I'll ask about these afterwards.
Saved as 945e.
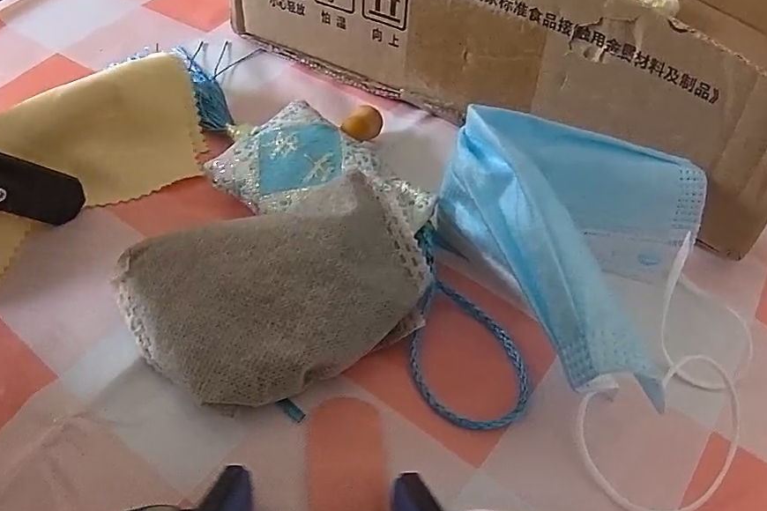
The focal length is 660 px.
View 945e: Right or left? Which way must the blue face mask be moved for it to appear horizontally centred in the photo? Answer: left
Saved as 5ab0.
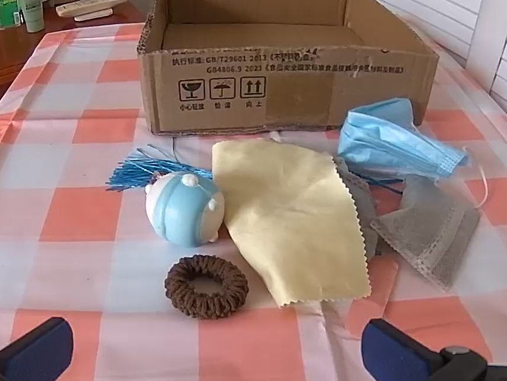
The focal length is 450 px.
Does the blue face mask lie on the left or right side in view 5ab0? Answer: right
